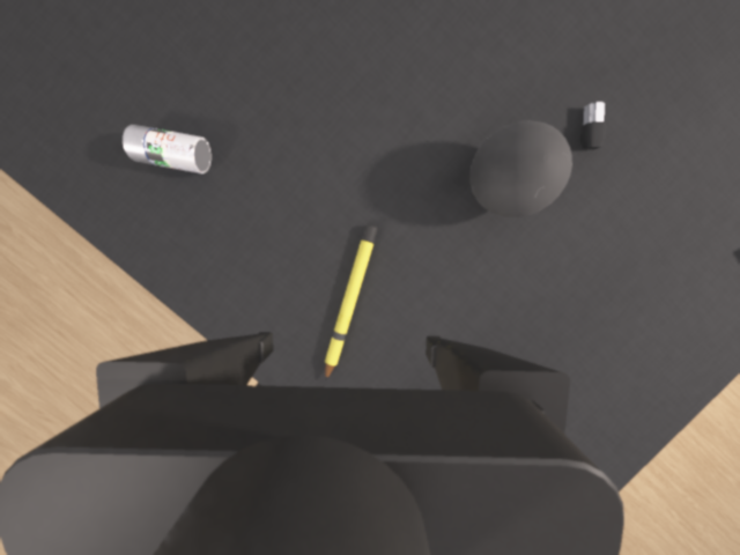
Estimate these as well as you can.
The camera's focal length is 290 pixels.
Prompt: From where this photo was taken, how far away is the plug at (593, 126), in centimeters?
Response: It's roughly 23.8 centimeters from the lens.

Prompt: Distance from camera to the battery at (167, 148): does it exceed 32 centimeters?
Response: No

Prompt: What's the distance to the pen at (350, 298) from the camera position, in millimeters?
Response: Its depth is about 245 millimeters.

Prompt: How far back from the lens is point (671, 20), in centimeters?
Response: Looks like 24.4 centimeters.

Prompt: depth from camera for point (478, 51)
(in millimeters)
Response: I'd say 240 millimeters.

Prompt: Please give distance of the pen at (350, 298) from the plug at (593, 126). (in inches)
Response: About 9.5 inches.

